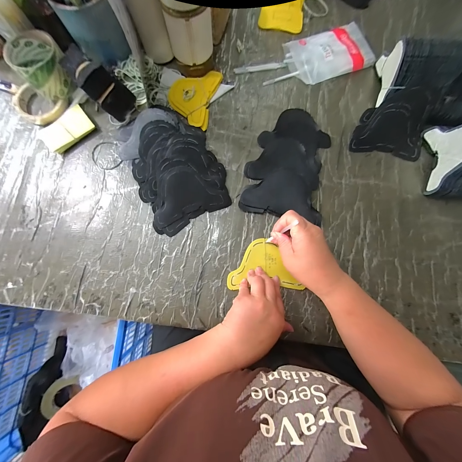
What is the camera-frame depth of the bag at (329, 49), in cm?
43.1
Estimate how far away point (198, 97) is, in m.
0.410
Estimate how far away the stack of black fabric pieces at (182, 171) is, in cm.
36.2
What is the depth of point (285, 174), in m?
0.374
